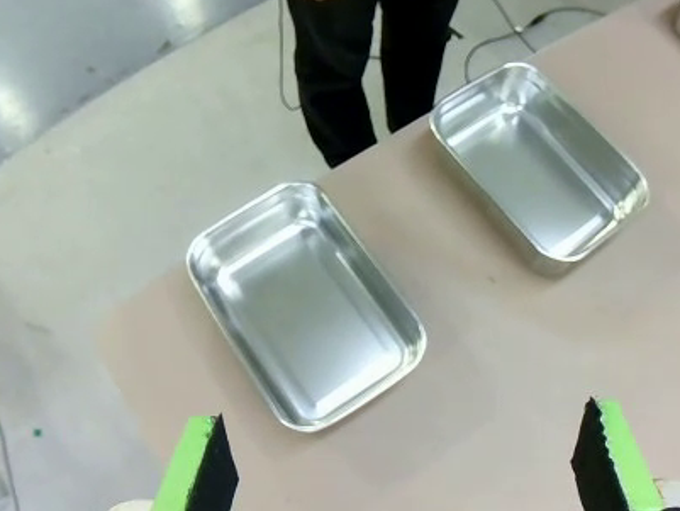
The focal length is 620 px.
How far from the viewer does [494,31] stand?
1.758 meters

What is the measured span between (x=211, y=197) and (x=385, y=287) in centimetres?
121.3

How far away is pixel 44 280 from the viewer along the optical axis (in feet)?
5.103

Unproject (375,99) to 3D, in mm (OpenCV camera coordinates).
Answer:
(99, -441, 1699)

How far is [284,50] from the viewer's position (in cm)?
179.3

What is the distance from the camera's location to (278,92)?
1731 millimetres

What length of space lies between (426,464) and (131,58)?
1746 mm

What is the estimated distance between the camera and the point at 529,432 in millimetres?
465

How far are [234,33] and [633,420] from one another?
171.5 centimetres

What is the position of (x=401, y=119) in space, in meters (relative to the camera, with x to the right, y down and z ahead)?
(0.145, -0.327, 1.453)

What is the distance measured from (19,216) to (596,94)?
1602mm

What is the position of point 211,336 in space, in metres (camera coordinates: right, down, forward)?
(-0.110, 0.069, 0.512)

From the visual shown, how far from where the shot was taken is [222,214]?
159.1 centimetres

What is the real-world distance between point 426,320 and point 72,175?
1479mm

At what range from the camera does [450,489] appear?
0.452m

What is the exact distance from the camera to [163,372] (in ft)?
1.646

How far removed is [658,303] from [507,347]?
0.150 meters

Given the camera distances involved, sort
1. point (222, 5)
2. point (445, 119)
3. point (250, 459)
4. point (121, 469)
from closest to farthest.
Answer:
point (250, 459)
point (445, 119)
point (121, 469)
point (222, 5)

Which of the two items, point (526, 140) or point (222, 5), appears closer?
point (526, 140)

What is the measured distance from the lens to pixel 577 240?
1.726 ft

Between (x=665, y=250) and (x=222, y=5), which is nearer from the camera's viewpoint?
(x=665, y=250)

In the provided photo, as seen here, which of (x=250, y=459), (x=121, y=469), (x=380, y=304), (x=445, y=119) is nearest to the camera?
(x=250, y=459)
